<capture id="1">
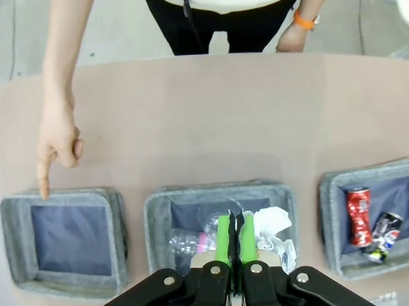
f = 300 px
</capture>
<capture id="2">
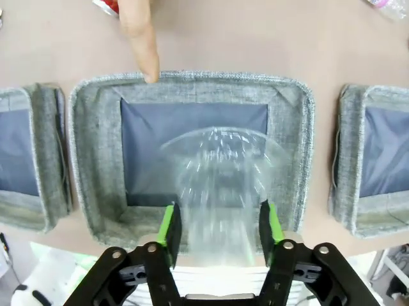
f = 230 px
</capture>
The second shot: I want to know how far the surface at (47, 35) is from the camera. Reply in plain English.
The photo places the surface at (47, 35) at a depth of 11.3 in.
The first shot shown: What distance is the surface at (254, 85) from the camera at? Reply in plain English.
The camera sees the surface at (254, 85) at a depth of 24.6 in.
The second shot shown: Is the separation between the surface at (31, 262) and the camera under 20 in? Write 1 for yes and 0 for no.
0
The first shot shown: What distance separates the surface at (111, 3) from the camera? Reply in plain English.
From the look of it, the surface at (111, 3) is 61.6 in from the camera.
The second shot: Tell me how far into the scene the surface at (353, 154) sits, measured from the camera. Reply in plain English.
The depth at the surface at (353, 154) is 10.6 in.
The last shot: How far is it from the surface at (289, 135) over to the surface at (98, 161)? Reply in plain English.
The distance separating the surface at (289, 135) and the surface at (98, 161) is roughly 10.6 in.
